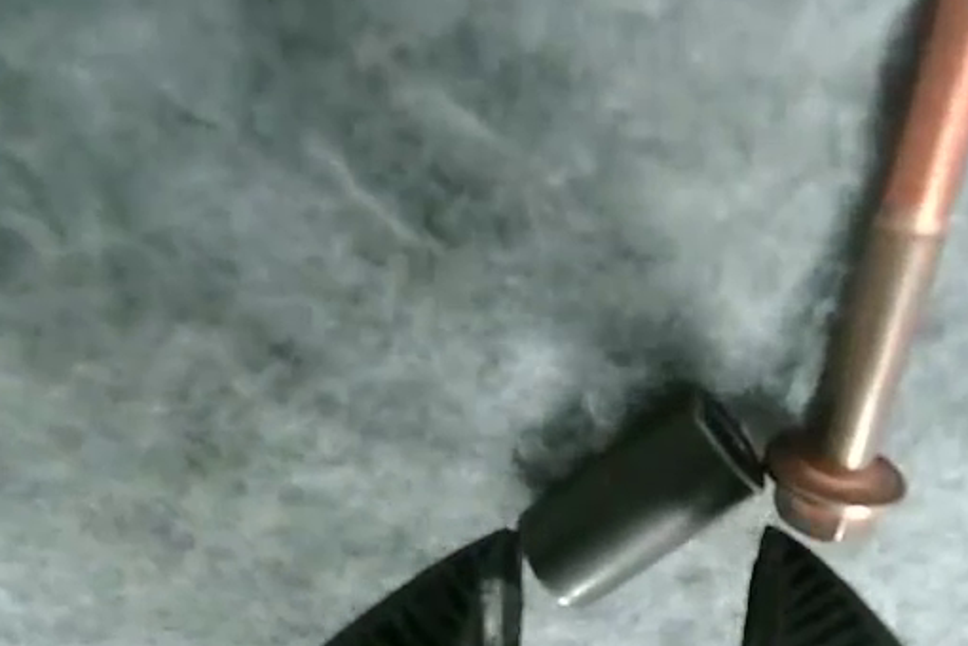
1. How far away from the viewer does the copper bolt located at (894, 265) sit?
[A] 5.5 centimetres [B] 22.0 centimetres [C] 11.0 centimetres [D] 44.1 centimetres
C
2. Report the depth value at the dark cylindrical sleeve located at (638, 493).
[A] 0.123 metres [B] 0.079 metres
A
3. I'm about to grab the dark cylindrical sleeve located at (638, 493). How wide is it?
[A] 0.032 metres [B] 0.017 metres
B
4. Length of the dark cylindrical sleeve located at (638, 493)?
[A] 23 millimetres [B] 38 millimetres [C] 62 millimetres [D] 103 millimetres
B
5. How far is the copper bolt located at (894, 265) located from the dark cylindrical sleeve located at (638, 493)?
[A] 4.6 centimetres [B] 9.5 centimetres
A
